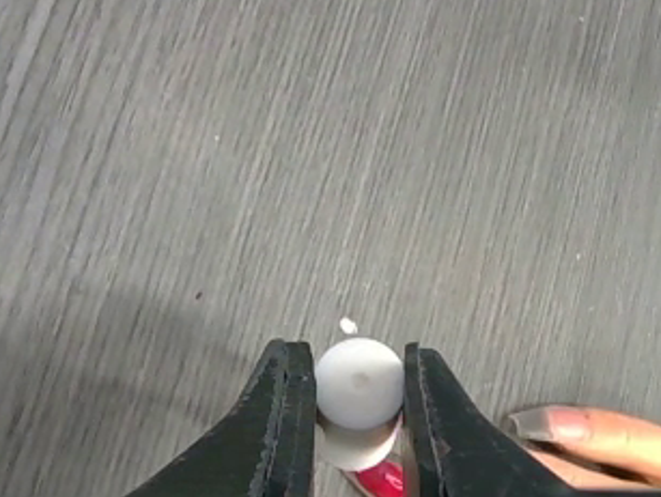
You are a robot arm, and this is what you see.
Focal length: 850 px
sensor-to-point (504, 396) distance: 24 centimetres
camera distance point (511, 338) minus point (74, 147): 8 centimetres
distance camera to point (169, 134): 18 centimetres
